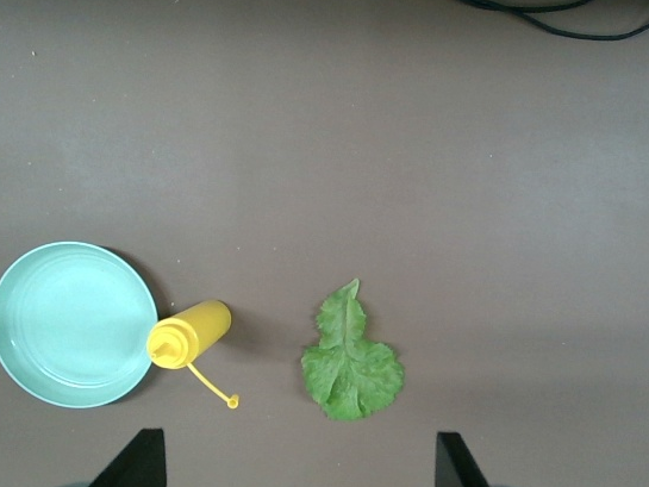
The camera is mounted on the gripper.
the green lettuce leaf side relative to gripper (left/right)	right
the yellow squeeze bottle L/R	left
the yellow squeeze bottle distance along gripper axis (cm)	25.6
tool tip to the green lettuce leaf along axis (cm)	38.0
